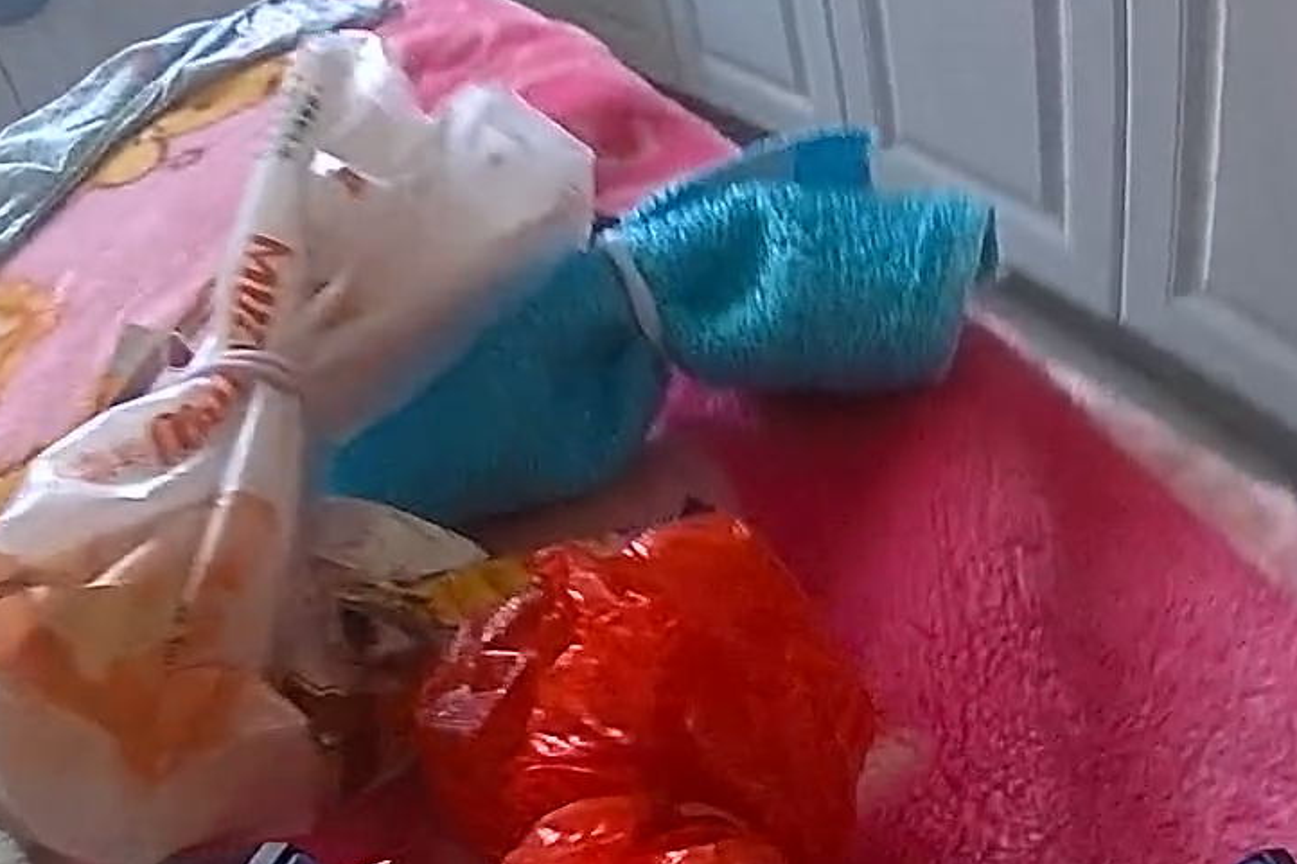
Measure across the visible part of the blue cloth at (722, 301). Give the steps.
Actual size ≈ 13.1 cm
Edge pixels: (402, 404), (988, 216)
Apparent size = √((988 − 402)² + (404 − 216)²) = 615 px
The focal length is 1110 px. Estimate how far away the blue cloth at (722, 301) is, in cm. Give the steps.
Depth = focal length × actual size ÷ apparent size = 1110 × 13.1 ÷ 615 = 23.6 cm
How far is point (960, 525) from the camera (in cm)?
20.7
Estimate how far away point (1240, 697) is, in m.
0.18
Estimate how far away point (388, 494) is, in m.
0.22
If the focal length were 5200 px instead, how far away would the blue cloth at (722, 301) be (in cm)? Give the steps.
Depth = focal length × actual size ÷ apparent size = 5200 × 13.1 ÷ 615 = 110.8 cm
